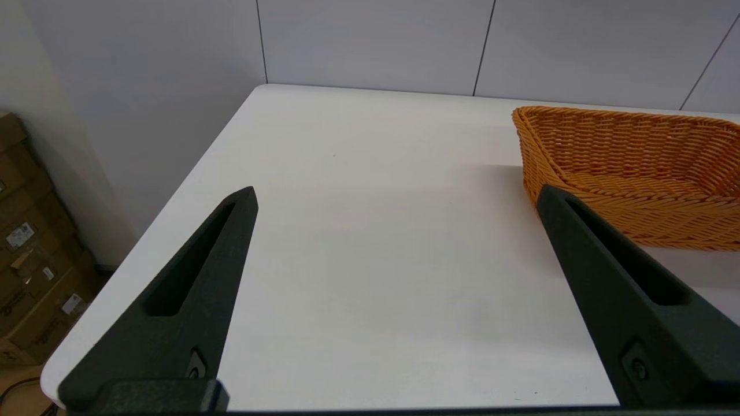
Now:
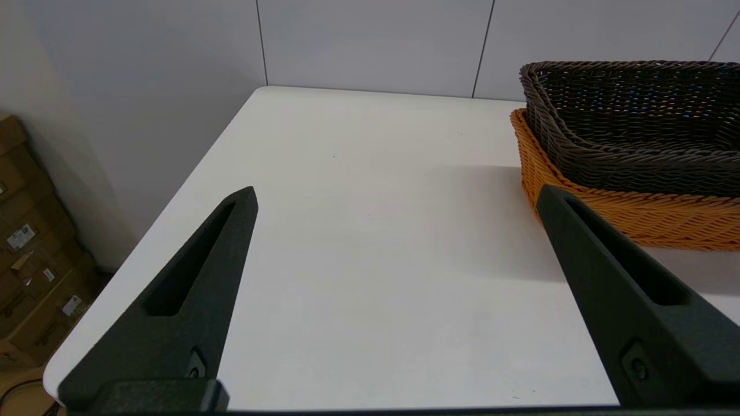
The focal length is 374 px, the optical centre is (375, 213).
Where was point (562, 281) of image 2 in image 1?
[563, 279]
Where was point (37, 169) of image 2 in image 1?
[36, 167]
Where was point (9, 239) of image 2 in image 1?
[8, 237]
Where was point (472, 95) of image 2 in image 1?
[473, 93]
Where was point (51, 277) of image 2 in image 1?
[50, 276]
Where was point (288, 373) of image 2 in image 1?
[289, 373]
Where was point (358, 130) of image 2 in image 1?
[358, 129]
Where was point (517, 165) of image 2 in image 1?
[518, 164]
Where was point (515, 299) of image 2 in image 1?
[517, 298]
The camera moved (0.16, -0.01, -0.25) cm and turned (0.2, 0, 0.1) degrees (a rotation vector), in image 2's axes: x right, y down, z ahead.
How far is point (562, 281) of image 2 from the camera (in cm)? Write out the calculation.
Same point in image 1: (563, 279)
Lens distortion: small
Corrected for the turn = (563, 279) rotated by (-0.2, 0, -0.1) degrees = (563, 280)
Disparity in x = 563 - 562 = 1 px, too small to triangulate
Depth ≈ 37.4 cm
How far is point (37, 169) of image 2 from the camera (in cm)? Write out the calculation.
Same point in image 1: (36, 167)
Lens distortion: small
Corrected for the turn = (36, 167) rotated by (-0.2, 0, -0.1) degrees = (36, 169)
Disparity in x = 36 - 37 = -1 px, too small to triangulate
Depth ≈ 90.6 cm
